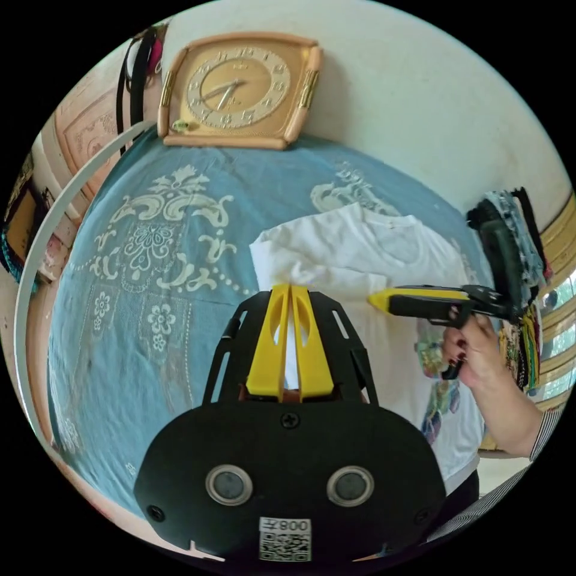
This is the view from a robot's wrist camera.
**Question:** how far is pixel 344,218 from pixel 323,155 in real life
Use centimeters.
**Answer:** 26.3cm

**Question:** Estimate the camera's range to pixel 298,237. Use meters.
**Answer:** 0.244m

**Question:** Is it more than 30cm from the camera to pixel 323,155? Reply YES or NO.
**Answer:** YES

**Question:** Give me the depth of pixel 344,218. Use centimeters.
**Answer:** 28.0cm

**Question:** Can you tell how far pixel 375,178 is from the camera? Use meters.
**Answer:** 0.383m

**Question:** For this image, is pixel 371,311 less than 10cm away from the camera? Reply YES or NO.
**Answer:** NO

